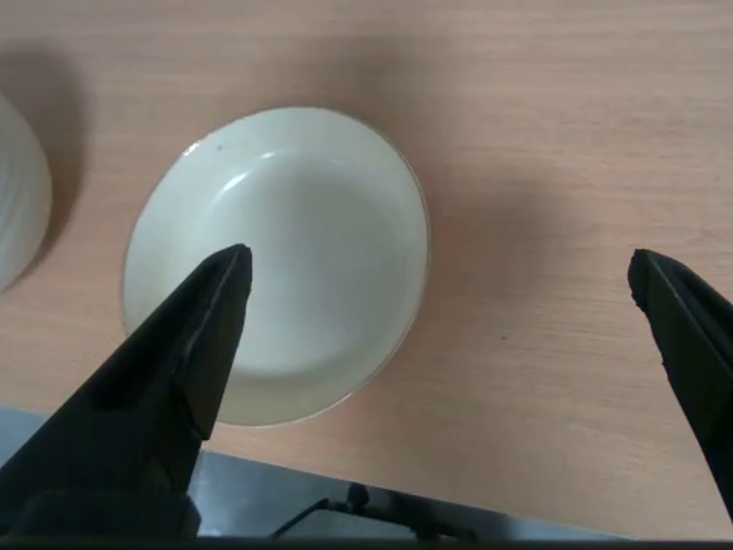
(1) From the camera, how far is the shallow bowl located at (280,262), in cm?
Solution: Approximately 23.1 centimetres.
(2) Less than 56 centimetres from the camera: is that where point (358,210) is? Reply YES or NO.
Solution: YES
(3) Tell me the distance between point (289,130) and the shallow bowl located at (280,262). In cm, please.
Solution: It comes to 6.4 centimetres.
